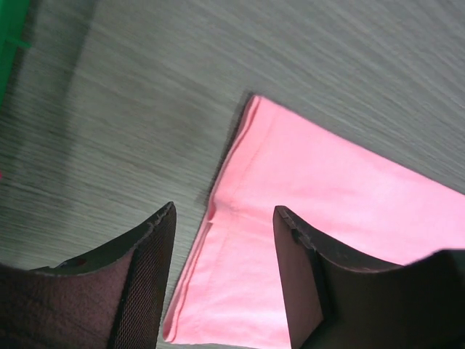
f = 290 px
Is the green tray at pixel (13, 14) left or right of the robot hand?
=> Left, judging by the image.
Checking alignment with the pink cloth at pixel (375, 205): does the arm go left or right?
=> Should be right.
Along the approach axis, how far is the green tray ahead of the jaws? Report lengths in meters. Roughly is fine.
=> Looks like 0.07 meters.
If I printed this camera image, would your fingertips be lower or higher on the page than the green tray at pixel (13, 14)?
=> The fingertips are lower in the camera image.
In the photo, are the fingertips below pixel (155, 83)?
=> Yes.
